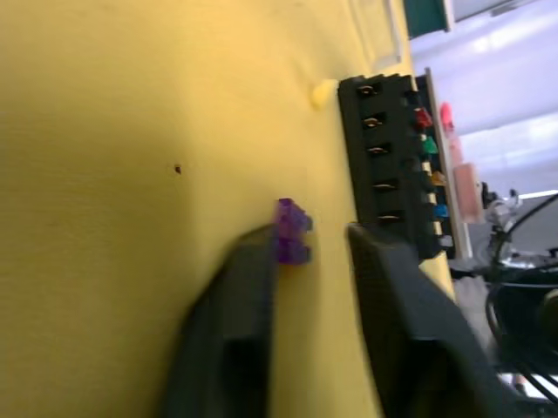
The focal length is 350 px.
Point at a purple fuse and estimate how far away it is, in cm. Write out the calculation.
Location: (292, 232)
Endpoints: (292, 200), (292, 265)
Size in pixels = 265 - 200 = 65 px
Real size ~ 1.9 cm
Depth = focal length * real size / size in pixels = 350 * 1.9 / 65 = 10.2 cm
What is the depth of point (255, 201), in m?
0.10
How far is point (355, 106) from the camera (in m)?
0.18
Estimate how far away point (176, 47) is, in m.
0.08
